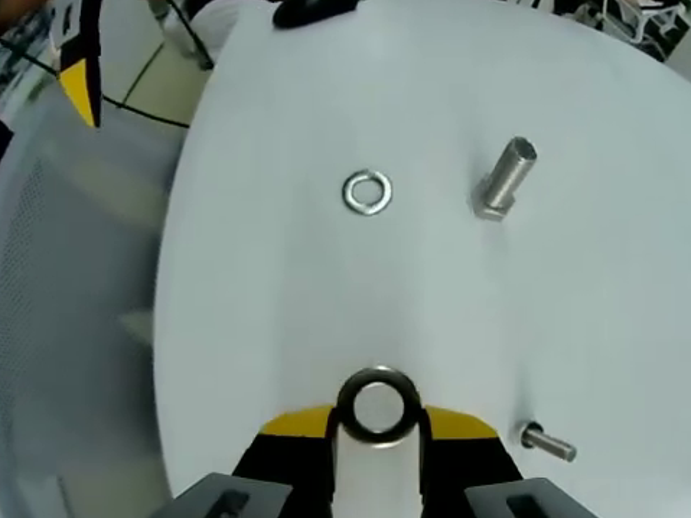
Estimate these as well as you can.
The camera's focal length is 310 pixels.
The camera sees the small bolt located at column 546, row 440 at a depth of 5.0 inches.
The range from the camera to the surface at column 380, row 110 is 9.4 inches.
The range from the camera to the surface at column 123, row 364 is 7.6 inches.
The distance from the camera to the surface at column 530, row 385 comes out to 6.4 inches.
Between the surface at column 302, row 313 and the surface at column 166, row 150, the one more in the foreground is the surface at column 302, row 313.
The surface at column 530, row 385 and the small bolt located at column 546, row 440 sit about 1.7 inches from each other.
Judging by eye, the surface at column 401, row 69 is 10.0 inches from the camera.
